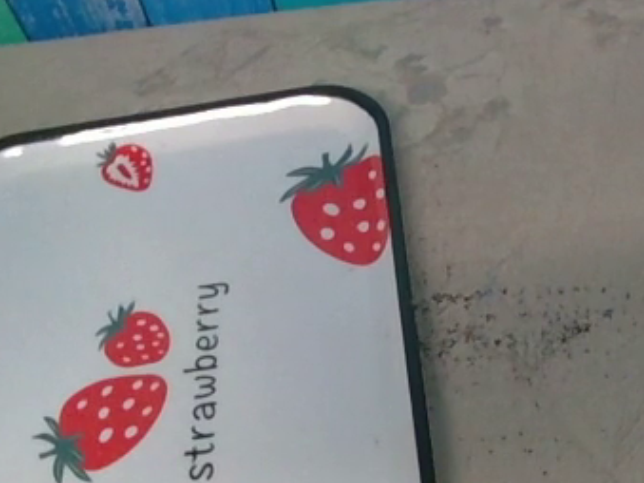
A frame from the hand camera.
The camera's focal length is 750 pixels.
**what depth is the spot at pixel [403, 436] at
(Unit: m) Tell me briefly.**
Measured from the camera, the spot at pixel [403, 436] is 0.324 metres away.

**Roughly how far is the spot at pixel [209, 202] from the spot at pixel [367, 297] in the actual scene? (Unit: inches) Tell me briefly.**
The spot at pixel [209, 202] and the spot at pixel [367, 297] are 4.6 inches apart.

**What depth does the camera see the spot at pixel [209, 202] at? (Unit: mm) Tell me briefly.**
Along the camera's viewing axis, the spot at pixel [209, 202] is 432 millimetres out.

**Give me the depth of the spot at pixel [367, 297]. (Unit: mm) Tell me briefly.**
The z-distance from the camera to the spot at pixel [367, 297] is 372 millimetres.

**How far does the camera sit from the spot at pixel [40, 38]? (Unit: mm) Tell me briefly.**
The range from the camera to the spot at pixel [40, 38] is 591 millimetres.

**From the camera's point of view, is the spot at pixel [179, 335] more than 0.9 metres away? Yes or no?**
No.

